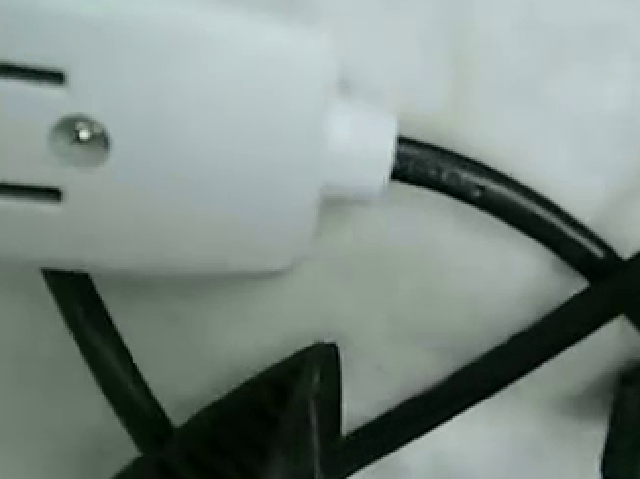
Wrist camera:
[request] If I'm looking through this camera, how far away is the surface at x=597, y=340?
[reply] Somewhere near 11.6 cm.
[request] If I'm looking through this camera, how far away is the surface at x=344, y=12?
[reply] Looks like 10.5 cm.
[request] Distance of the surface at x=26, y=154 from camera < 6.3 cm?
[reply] Nope
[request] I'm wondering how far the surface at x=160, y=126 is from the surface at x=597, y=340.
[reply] Somewhere around 6.3 cm.
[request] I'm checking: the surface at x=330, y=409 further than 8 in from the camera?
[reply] Nope
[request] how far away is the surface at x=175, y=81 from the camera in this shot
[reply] Roughly 9.8 cm.
